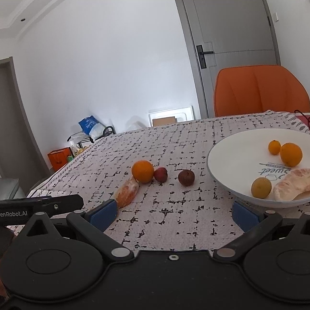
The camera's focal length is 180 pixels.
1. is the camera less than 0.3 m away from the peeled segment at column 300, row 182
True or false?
True.
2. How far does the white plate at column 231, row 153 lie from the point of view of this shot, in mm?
282 mm.
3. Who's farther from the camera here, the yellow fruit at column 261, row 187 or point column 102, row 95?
Point column 102, row 95.
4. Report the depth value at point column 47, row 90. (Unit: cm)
208.5 cm.
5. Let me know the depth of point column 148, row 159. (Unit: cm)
38.6 cm.
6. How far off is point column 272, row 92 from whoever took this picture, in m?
0.661 m.
